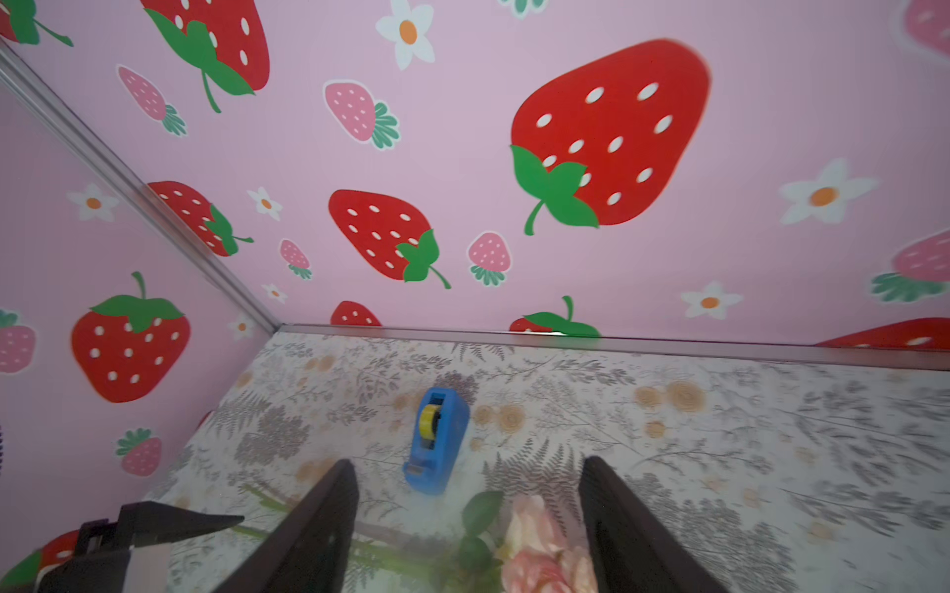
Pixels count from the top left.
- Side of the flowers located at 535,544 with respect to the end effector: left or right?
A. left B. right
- B.
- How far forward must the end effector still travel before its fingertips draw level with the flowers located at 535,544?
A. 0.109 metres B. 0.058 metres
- A.
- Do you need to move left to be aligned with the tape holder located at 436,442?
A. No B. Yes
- B.
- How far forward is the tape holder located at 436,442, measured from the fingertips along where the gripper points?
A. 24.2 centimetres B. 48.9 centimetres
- A.
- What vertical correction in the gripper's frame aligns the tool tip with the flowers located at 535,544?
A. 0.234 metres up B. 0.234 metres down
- B.
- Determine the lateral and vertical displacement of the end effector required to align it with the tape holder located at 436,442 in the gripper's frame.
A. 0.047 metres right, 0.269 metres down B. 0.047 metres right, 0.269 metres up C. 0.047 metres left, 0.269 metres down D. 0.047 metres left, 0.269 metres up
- C.
